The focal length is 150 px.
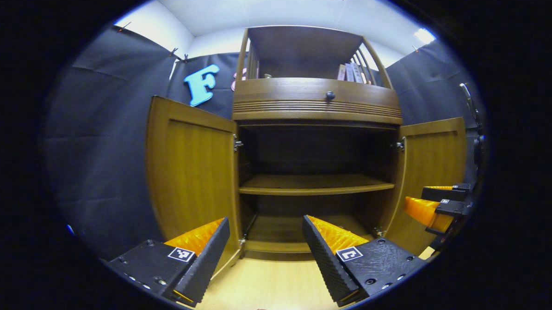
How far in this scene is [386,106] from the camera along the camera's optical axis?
0.353m

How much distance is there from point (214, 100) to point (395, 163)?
3.263ft

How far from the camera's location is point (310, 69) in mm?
723

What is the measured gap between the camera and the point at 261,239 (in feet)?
1.640

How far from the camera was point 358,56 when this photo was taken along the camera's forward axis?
521 millimetres

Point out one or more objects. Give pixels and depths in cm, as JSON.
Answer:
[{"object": "shoe cabinet", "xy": [315, 109], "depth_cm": 37.3}]

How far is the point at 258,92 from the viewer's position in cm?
38.4

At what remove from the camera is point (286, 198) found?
0.735 metres

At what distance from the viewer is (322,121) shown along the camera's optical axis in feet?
1.244

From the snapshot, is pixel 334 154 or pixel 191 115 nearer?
pixel 191 115

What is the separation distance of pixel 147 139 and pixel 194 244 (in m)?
0.154

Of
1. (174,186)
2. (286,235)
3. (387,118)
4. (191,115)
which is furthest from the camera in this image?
(286,235)

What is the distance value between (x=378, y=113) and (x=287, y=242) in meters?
0.601

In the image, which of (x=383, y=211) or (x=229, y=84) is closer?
(x=383, y=211)

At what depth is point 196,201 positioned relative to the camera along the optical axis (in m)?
0.237

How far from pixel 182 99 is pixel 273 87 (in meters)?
0.748

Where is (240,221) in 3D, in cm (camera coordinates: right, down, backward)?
(-11.5, 25.0, -42.9)

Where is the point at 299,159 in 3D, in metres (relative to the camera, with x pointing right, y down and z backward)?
(0.114, 0.023, -0.718)
